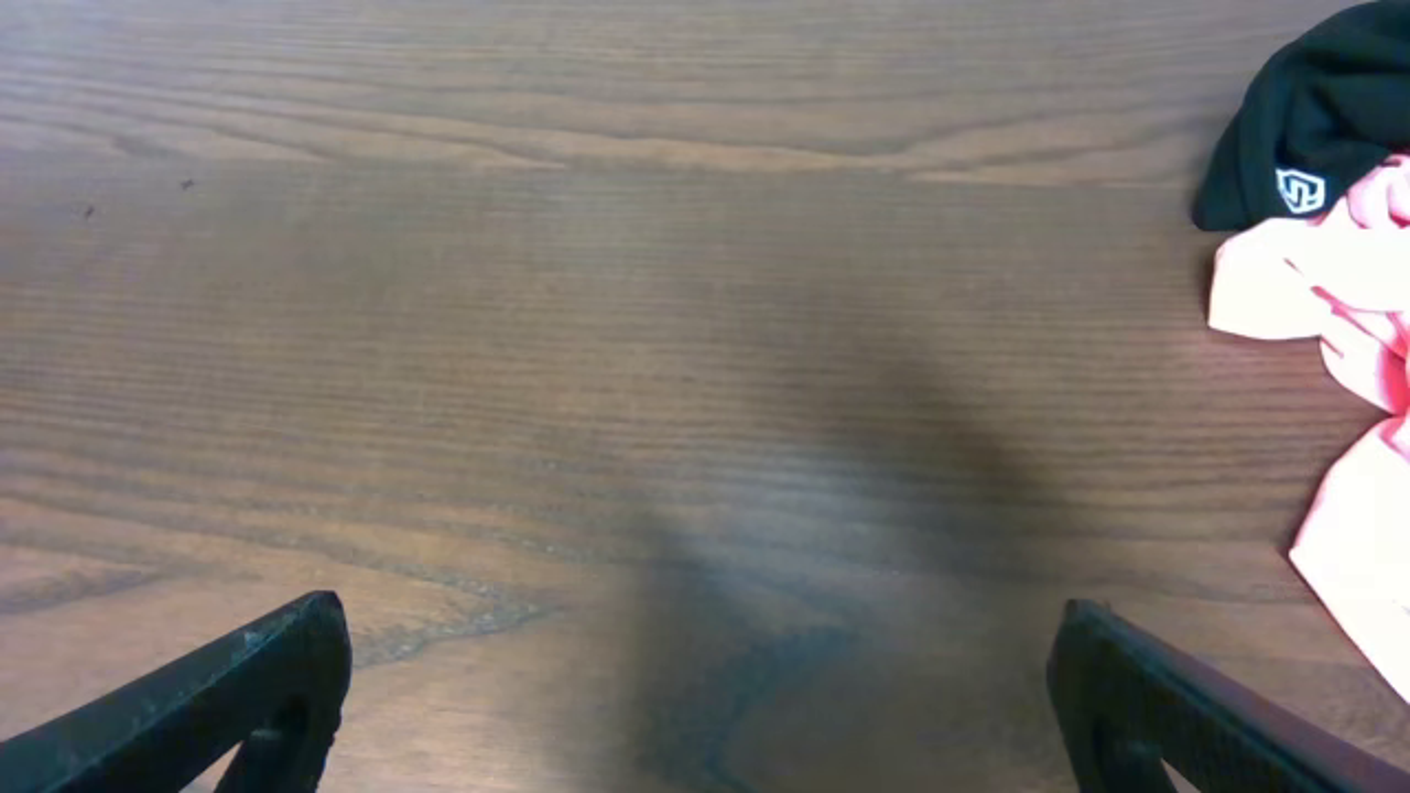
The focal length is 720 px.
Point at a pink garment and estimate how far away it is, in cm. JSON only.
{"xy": [1309, 274], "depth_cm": 22.8}
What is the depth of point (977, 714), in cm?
17.9
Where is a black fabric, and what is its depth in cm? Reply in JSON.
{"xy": [1318, 124], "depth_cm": 24.2}
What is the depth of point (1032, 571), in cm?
19.8
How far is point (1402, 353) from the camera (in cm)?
21.9
